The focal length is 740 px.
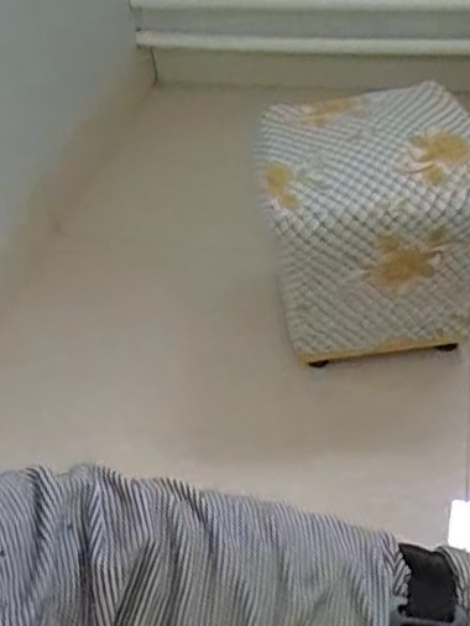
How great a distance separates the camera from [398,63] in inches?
61.24

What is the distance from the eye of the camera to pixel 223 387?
3.915 feet

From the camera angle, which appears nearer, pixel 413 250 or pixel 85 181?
pixel 413 250

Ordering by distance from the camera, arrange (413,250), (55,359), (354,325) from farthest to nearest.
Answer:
(55,359), (354,325), (413,250)

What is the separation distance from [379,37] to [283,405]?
82.7 cm

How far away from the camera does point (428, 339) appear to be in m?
1.07

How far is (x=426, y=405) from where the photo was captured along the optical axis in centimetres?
107.2

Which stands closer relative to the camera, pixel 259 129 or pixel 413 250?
pixel 413 250

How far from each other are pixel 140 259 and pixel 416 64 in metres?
0.74

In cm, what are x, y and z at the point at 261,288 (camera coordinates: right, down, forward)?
(4.1, -3.7, 114.1)

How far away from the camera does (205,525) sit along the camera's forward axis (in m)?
0.29

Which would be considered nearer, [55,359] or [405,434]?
[405,434]

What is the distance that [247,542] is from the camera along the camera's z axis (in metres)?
0.29

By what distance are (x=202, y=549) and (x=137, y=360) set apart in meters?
1.01

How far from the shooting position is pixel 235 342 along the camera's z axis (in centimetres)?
119.9

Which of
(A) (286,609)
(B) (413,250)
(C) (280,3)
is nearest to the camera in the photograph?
(A) (286,609)

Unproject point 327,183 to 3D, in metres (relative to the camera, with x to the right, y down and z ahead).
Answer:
(0.116, -0.163, 0.930)

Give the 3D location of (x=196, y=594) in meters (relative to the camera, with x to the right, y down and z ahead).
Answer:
(-0.014, 0.104, 0.280)

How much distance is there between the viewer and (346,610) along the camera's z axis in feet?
0.94

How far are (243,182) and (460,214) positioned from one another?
1.114ft

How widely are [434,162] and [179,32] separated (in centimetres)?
90.4

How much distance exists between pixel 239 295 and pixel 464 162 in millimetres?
428

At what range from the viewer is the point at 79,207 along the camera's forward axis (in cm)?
138.0
